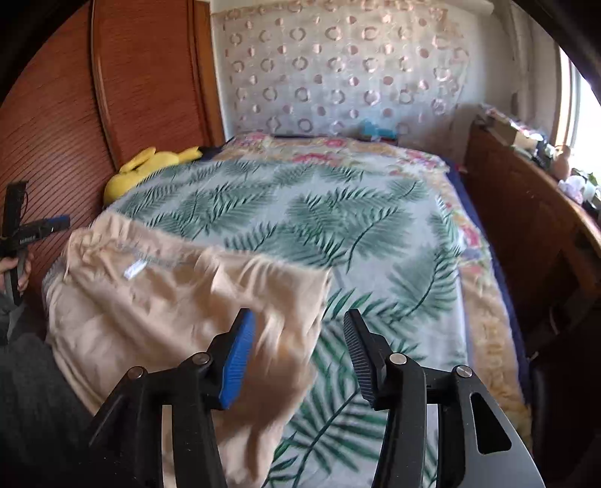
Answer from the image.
What's the depth of the spot at [195, 274] in this frame?
[A] 0.421 m
[B] 0.114 m
[C] 0.219 m
[D] 0.808 m
Answer:
C
Checking: how far is the spot at [195, 274] from the spot at [387, 139]?
[A] 1.961 m
[B] 1.152 m
Answer:
A
At what distance from the camera does the spot at [442, 316] appear?
[A] 0.481 m
[B] 0.323 m
[C] 0.218 m
Answer:
C
Which has the lower depth value, the spot at [232, 101] or the spot at [387, 139]?
[A] the spot at [387, 139]
[B] the spot at [232, 101]
Answer:
A
What's the camera's distance to the spot at [436, 168]?
[A] 0.327 m
[B] 1.129 m
[C] 0.747 m
[D] 0.494 m
Answer:
B
Relative to the camera, is the spot at [297, 177] farther off than the spot at [217, 139]?
[A] No
[B] Yes
Answer:
A
what is distance between the spot at [232, 101] and the spot at [442, 316]
[A] 2.571 m
[B] 5.263 m
Answer:
A
